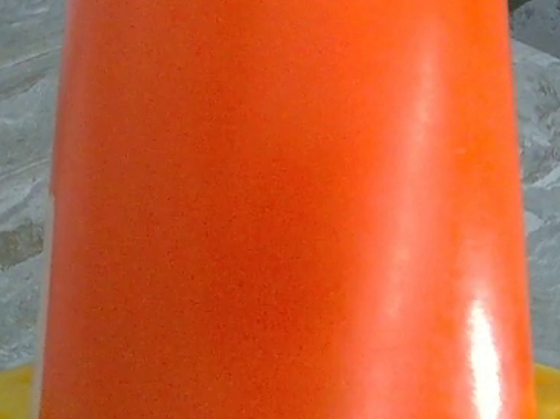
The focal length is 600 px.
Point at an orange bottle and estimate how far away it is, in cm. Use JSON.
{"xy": [288, 311], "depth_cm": 5.0}
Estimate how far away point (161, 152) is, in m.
0.053
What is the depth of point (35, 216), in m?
0.394
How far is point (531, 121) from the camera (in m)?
0.533
